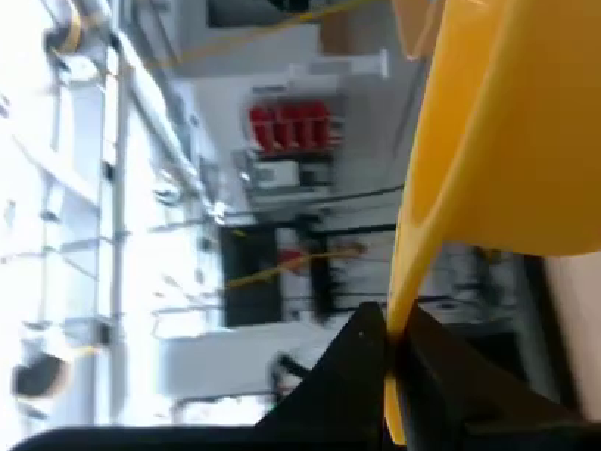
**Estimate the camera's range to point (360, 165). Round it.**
5.0 m.

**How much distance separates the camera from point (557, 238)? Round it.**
0.1 m.

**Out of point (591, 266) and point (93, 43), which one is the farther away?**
Point (93, 43).

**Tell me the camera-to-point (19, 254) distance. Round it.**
2.8 m.

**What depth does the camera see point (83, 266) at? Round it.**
3.2 m.

